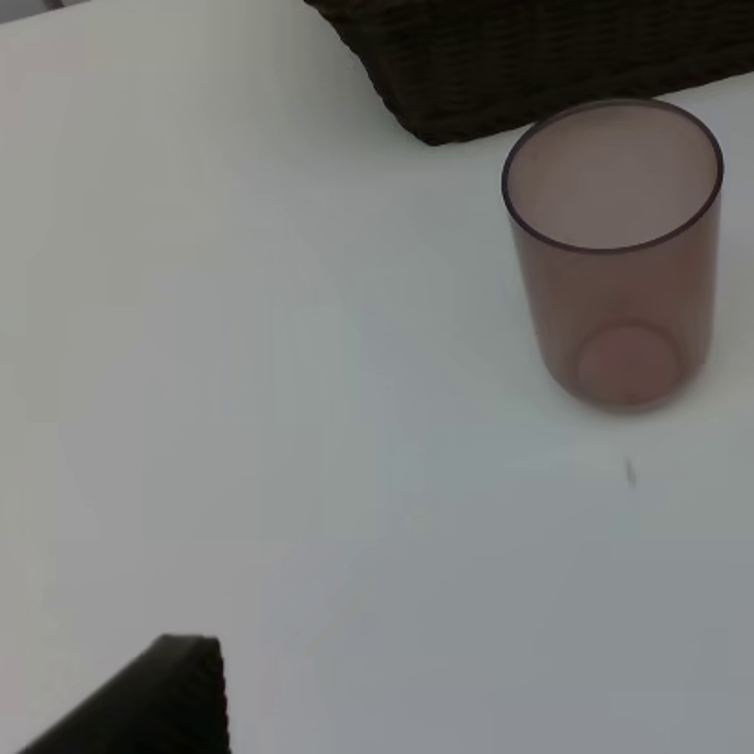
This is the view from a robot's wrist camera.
**Question:** Does the translucent pinkish cup at (613, 257) surpass 1.1 inches in width?
A. Yes B. No
**Answer:** A

**Question:** I'm trying to figure out if the translucent pinkish cup at (613, 257) or the dark basket at (604, 30) is closer to the camera. Which?
A. the dark basket B. the translucent pinkish cup
**Answer:** B

**Question:** how big is the translucent pinkish cup at (613, 257) lengthwise
A. 20 inches B. 9 inches C. 4 inches
**Answer:** C

